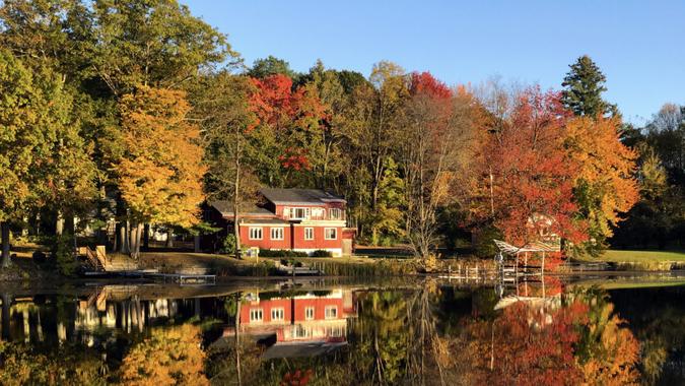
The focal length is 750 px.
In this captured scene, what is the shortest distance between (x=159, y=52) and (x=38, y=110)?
12.7m

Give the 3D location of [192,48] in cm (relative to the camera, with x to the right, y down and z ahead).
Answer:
(-1192, -1147, 5956)

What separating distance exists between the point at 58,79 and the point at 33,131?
4.15m

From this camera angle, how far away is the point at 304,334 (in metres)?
29.9

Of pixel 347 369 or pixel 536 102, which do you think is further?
pixel 536 102

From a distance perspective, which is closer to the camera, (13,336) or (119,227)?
(13,336)

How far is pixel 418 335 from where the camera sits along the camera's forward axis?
29219mm

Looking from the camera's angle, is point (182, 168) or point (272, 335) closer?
point (272, 335)

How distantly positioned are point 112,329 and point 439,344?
12.8 meters

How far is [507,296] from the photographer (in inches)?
1780

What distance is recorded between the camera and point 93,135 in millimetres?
56688

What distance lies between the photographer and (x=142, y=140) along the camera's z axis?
181 ft

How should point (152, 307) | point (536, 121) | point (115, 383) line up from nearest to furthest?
point (115, 383) → point (152, 307) → point (536, 121)

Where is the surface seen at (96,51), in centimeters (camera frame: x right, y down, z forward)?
(-1783, -1028, 5450)

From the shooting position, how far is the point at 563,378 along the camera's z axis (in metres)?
22.2

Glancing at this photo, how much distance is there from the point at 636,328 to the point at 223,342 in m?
17.3

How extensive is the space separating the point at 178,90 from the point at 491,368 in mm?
41183

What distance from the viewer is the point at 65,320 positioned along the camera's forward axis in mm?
31656

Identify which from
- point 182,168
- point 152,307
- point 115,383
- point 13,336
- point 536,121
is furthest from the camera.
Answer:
point 536,121

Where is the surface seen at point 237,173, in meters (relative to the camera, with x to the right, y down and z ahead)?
(-8.59, -1.63, 61.69)

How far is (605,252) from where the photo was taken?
78000 mm

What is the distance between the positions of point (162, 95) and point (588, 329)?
121ft

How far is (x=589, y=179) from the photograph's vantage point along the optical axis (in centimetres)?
6981
